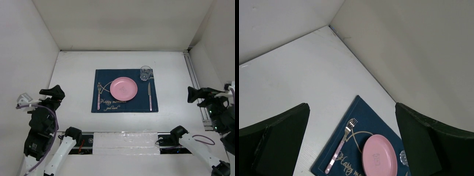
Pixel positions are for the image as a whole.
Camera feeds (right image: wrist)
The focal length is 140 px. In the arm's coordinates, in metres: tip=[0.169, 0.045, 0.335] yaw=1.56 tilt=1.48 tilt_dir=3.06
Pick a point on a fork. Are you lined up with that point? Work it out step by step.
Fork: pixel (337, 150)
Going straight down, the gripper lands at: (274, 149)
Error right in the picture ≈ 0.192 m
Error up in the picture ≈ 0.017 m
Picture right, in the arm's axes = (cos(yaw), sin(yaw)) = (cos(1.56), sin(1.56)) = (0.011, 1.000)
Picture up, in the arm's axes = (-sin(yaw), cos(yaw)) = (-1.000, 0.011)
Move = error right × picture right + error up × picture up = 0.192 × (0.011, 1.000) + 0.017 × (-1.000, 0.011) = (-0.015, 0.192) m
New position = tip + move = (0.169, 0.045) + (-0.015, 0.192) = (0.154, 0.237) m
Distance to move = √((-0.015)² + 0.192²) = 0.193 m
Lined up (within 0.02 m)? 0.193 ≥ 0.02, so no
